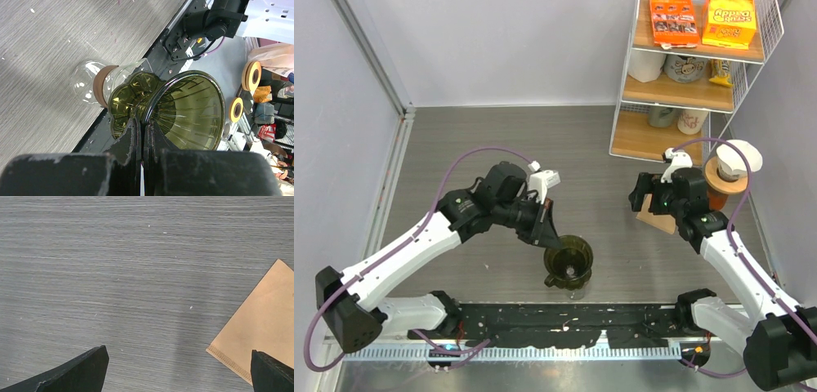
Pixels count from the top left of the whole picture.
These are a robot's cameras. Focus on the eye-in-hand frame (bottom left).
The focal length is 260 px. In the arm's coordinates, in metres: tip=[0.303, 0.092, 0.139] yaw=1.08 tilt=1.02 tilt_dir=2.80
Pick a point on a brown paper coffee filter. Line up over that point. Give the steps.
Brown paper coffee filter: pixel (280, 325)
Where the gripper would land: (208, 356)
Error right in the picture ≈ 0.072 m
Error up in the picture ≈ 0.031 m
Picture right, in the arm's axes = (cos(yaw), sin(yaw)) = (cos(1.08), sin(1.08)) = (0.471, 0.882)
Picture up, in the arm's axes = (-sin(yaw), cos(yaw)) = (-0.882, 0.471)
Move = error right × picture right + error up × picture up = 0.072 × (0.471, 0.882) + 0.031 × (-0.882, 0.471) = (0.007, 0.078) m
Goal = tip + move = (0.303, 0.092) + (0.007, 0.078) = (0.310, 0.170) m
Length of the move = √(0.007² + 0.078²) = 0.078 m
Already lined up (within 0.02 m)? 0.078 ≥ 0.02, so no
